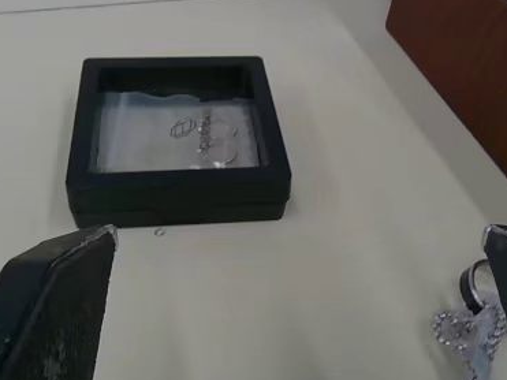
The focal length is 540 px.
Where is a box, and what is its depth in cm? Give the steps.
Position in the image: (176, 137)
Endpoints: (71, 143), (281, 140)
Size in pixels = √((281 − 71)² + (143 − 140)²) = 210 px
Physical size ≈ 6.9 cm
Depth = focal length × physical size / size in pixels = 540 × 6.9 / 210 = 17.7 cm
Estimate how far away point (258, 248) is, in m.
0.172
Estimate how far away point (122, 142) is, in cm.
19.2
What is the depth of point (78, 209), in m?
0.165
